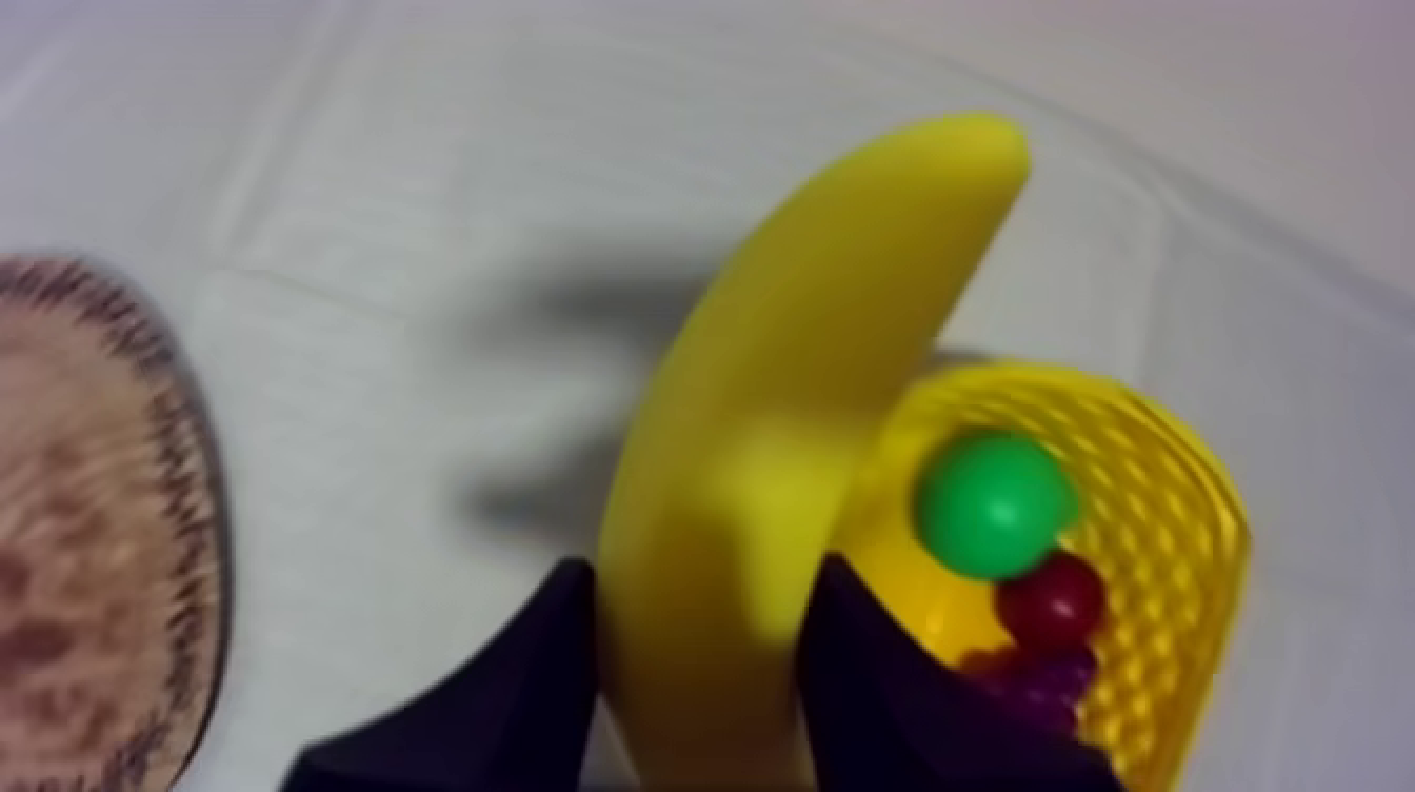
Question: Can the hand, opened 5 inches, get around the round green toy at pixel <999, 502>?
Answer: yes

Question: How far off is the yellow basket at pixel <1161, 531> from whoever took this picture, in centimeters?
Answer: about 31.2 centimeters

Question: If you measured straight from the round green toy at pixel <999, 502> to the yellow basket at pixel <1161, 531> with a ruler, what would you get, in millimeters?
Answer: about 82 millimeters

